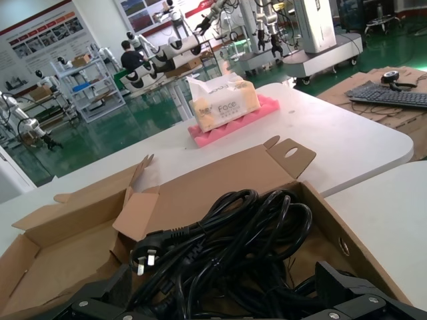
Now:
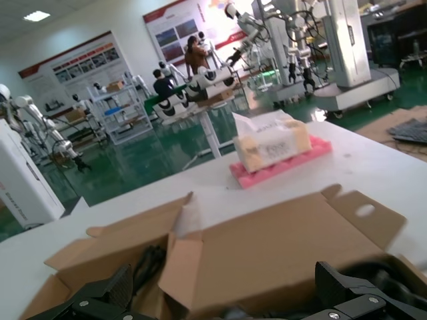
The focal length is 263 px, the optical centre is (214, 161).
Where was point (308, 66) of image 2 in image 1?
[275, 32]
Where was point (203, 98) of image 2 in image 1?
[170, 68]
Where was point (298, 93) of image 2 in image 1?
[269, 61]
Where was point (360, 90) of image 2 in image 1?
[326, 55]
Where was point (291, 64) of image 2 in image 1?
[259, 31]
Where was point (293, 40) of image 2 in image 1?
[260, 5]
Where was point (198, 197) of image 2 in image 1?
[159, 158]
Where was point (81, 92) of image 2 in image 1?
[45, 68]
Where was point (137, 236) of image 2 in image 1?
[100, 195]
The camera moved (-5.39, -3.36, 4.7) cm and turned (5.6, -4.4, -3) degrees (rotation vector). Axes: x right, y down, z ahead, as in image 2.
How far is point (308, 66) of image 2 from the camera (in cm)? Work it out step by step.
Same point in image 1: (275, 32)
Lens distortion: small
Corrected for the turn = (275, 32) rotated by (-5.6, 4.4, 3) degrees = (300, 64)
Disparity in x = 300 - 308 = -8 px, too small to triangulate
Depth ≈ 220.4 cm
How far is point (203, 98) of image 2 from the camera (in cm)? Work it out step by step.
Same point in image 1: (170, 68)
Lens distortion: small
Corrected for the turn = (170, 68) rotated by (-5.6, 4.4, 3) degrees = (196, 95)
Disparity in x = 196 - 203 = -7 px, too small to triangulate
Depth ≈ 188.8 cm
